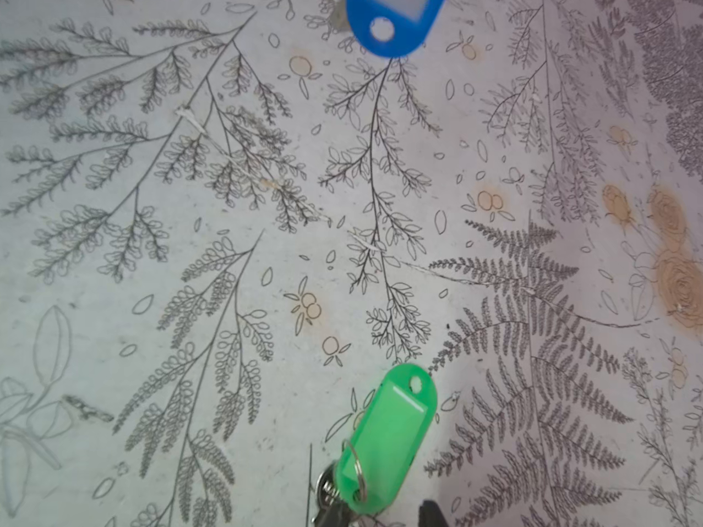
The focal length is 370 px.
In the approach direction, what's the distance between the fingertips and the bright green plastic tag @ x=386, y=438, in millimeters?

30 millimeters

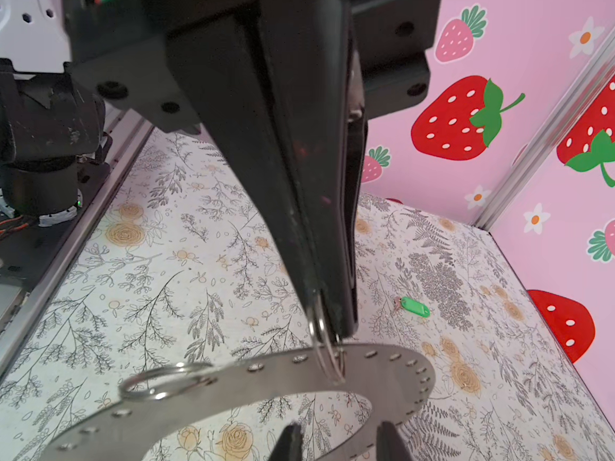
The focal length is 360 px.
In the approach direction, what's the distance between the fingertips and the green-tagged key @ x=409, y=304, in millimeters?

370 millimeters

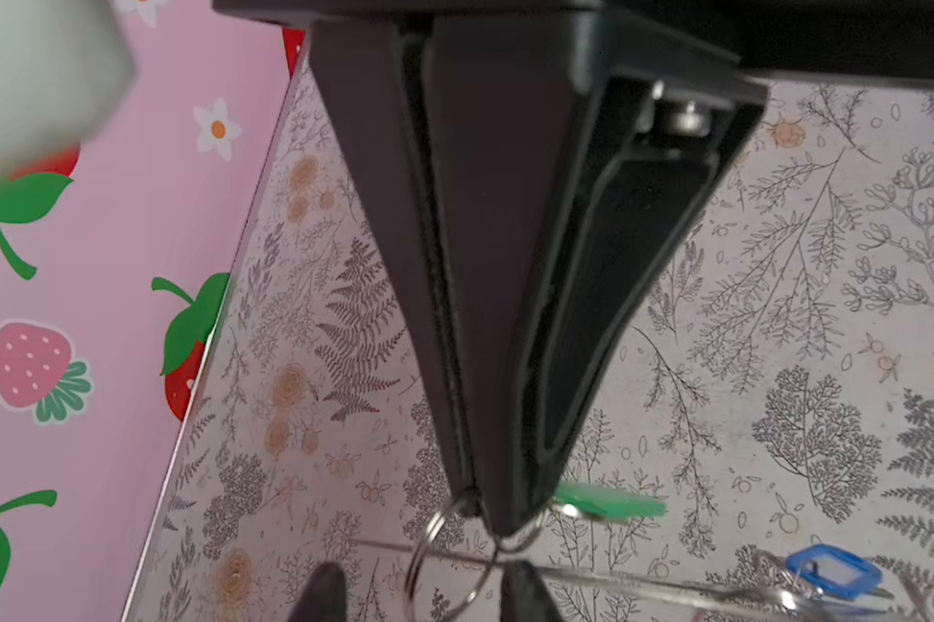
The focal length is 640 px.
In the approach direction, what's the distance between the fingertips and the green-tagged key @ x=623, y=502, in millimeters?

208 millimeters

